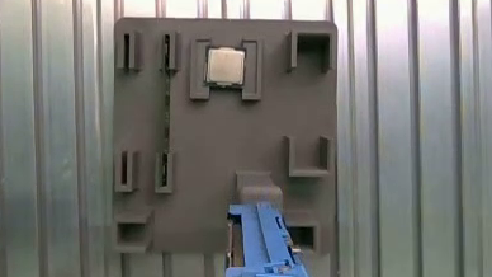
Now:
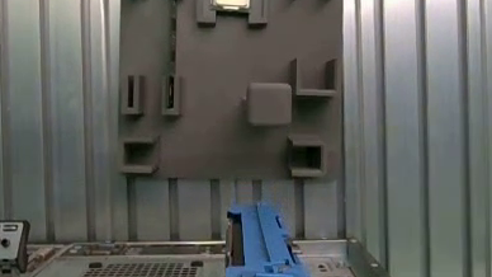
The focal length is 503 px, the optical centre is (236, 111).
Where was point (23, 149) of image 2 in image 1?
[17, 221]
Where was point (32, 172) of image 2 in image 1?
[26, 244]
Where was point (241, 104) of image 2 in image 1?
[234, 181]
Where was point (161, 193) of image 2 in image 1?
[155, 267]
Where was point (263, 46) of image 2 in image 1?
[256, 122]
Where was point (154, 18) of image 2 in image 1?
[147, 93]
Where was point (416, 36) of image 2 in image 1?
[410, 111]
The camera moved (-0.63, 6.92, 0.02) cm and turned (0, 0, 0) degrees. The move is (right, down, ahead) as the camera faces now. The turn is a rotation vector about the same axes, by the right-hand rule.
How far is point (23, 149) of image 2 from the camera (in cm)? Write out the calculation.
Match in image 1: (17, 221)
Lens distortion: small
With the camera's turn undone = (17, 221) rotated by (0, 0, 0) degrees = (17, 221)
Disparity in y = 221 - 149 = 72 px
Pixels from centre = 221 - 111 = 110 px
Depth = (focal length · move down - pixels from centre · move ahead) / disparity = (503 · 6.92 - 110 · 0.02) / 72 = (3480.76 - 2.2) / 72 = 3478.56 / 72 = 48.3 cm
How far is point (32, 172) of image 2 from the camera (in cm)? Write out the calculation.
Match in image 1: (26, 244)
Lens distortion: small
With the camera's turn undone = (26, 244) rotated by (0, 0, 0) degrees = (26, 244)
Disparity in y = 244 - 172 = 72 px
Pixels from centre = 244 - 111 = 133 px
Depth = (focal length · move down - pixels from centre · move ahead) / disparity = (503 · 6.92 - 133 · 0.02) / 72 = (3480.76 - 2.66) / 72 = 3478.1 / 72 = 48.3 cm
